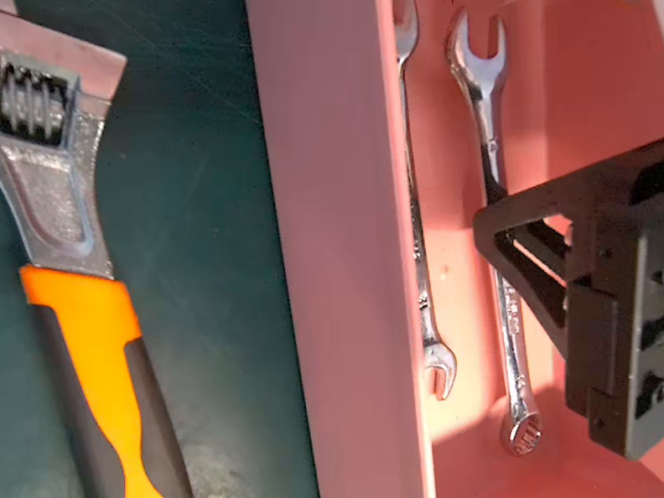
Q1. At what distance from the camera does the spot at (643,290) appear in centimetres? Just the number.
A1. 13.2

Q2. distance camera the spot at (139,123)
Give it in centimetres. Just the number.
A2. 17.6

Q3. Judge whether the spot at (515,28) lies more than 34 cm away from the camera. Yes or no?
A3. No.

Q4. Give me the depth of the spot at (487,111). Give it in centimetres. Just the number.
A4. 22.6

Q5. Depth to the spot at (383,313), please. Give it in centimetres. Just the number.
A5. 13.6

